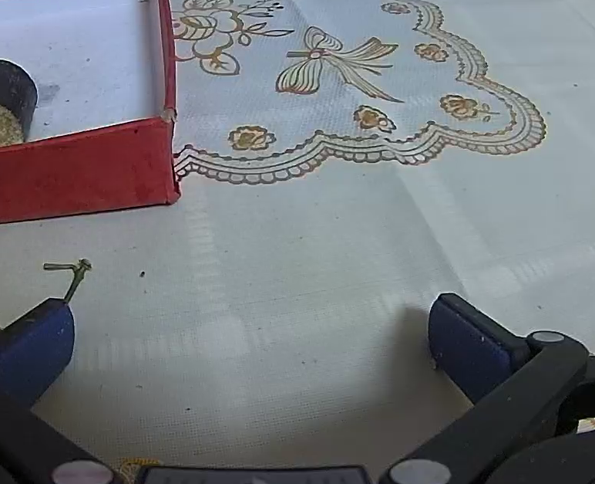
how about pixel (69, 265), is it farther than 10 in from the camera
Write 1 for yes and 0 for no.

0

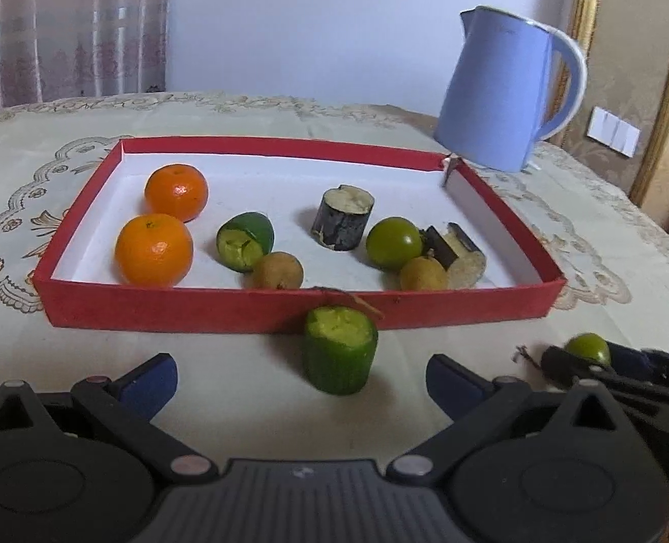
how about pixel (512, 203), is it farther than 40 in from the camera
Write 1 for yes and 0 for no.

0

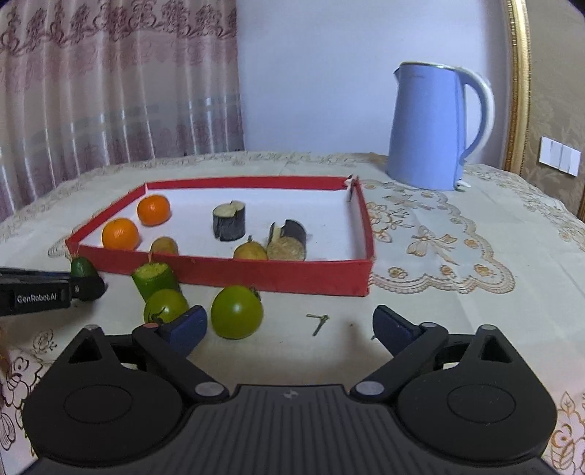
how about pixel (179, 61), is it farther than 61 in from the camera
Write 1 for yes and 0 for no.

0

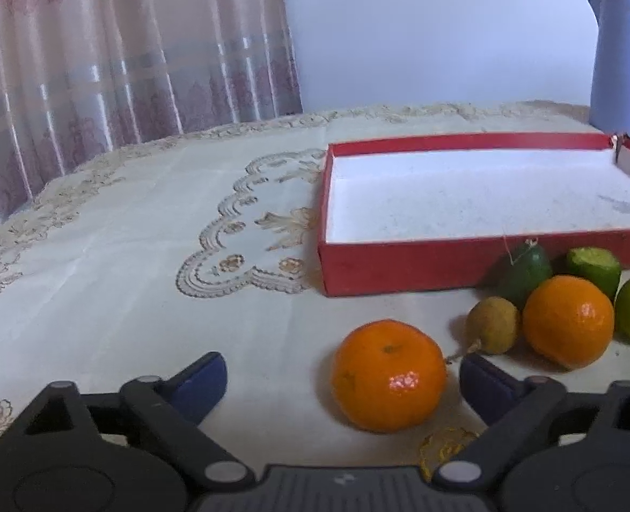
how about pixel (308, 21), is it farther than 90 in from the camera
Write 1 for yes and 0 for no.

0

